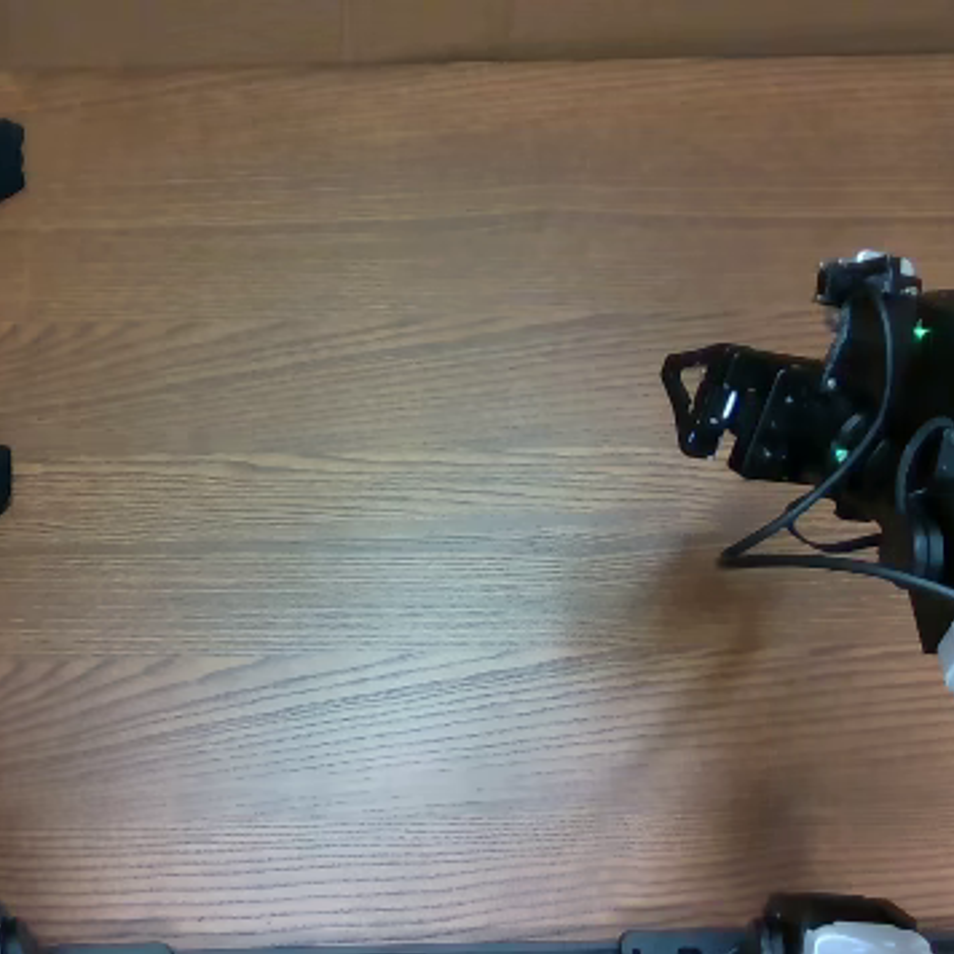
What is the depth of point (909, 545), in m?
0.538
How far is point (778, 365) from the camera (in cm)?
66.6
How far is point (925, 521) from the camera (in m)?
0.544
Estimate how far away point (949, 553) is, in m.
0.530
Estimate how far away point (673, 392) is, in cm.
73.5
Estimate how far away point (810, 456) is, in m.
0.662
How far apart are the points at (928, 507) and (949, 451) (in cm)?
3.3
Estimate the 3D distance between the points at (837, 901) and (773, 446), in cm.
27.0
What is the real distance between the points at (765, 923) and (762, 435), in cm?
28.6
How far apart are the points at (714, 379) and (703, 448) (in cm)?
4.3
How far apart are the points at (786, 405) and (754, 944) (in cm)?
31.7
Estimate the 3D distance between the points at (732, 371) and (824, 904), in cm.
31.1
